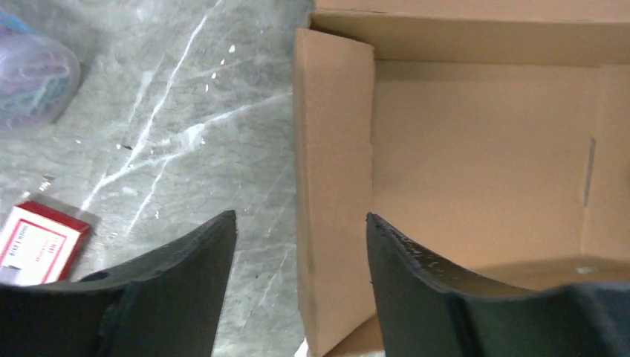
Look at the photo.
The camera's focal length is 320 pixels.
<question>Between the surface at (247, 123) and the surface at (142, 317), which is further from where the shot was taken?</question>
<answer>surface at (247, 123)</answer>
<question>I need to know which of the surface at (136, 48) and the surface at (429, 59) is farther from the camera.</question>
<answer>surface at (429, 59)</answer>
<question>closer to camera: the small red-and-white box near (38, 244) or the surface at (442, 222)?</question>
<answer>small red-and-white box near (38, 244)</answer>
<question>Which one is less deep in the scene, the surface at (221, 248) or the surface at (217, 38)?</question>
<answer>surface at (221, 248)</answer>
